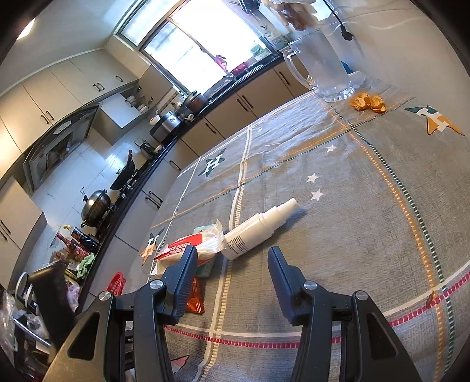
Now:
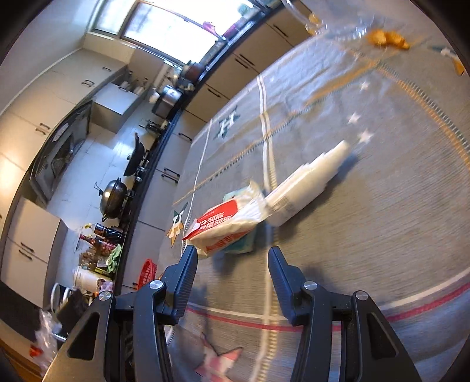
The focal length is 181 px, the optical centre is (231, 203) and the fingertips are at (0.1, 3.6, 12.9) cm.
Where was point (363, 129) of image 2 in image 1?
[317, 188]
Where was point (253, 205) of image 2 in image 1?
[214, 239]
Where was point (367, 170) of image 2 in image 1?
[311, 223]
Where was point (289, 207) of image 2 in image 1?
[241, 245]
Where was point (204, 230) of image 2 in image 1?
[172, 254]
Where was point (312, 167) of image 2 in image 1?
[264, 216]
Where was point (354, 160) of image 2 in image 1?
[302, 214]
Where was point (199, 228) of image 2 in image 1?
[168, 252]
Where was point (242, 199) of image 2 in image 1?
[207, 234]
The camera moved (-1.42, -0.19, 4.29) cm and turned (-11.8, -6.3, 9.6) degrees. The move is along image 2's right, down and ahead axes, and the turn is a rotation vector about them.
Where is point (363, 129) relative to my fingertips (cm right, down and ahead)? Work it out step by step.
In image 1: (317, 188)
Lens distortion: too large to triangulate
Estimated depth ≈ 12.9 cm
Right of the camera ≈ 12.7 cm
Down from the camera ≈ -7.1 cm
From the fingertips = (right, down, depth) − fingertips = (12.7, -7.1, 12.9) − (0.1, 3.6, 12.9) = (12.6, -10.7, 0.0) cm
Between the fingers? no
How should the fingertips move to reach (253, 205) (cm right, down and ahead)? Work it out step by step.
In image 1: (214, 239)
Lens distortion: small
Corrected for the turn = (214, 239) rotated by (11.8, 6.3, -9.6) degrees = (237, 202)
Parallax in x = 237 − 253 = -16 px
Pixels from centre = 237 − 231 = 6 px
Depth = (focal length × move right − pixels from centre × move ahead) / parallax = (181 × (-1.42) − 6 × 4.29) / (-16) = (-257.02 − 25.74) / (-16) = -282.76 / (-16) = 17.7 cm
Right of the camera = (x − centre x) × depth / focal length = (253 − 231) × 17.7 / 181 = 2.2 cm
Down from the camera = (y − centre y) × depth / focal length = (205 − 203) × 17.7 / 181 = 0.2 cm
From the fingertips = (right, down, depth) − fingertips = (2.2, 0.2, 17.7) − (0.1, 3.6, 12.9) = (2.1, -3.4, 4.8) cm
Between the fingers? no
